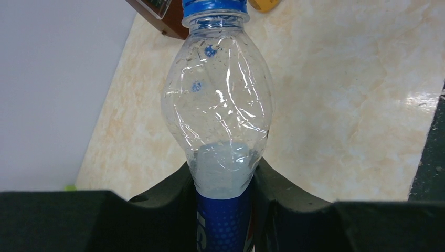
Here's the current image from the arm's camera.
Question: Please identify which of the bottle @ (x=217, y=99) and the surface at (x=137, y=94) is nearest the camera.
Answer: The bottle @ (x=217, y=99)

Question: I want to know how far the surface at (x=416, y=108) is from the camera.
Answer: 0.236 meters

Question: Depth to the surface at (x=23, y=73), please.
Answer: 0.510 meters

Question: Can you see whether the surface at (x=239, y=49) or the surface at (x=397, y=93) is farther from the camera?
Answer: The surface at (x=397, y=93)

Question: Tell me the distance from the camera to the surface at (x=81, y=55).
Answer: 0.588 meters

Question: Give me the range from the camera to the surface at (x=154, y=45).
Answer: 0.566 meters

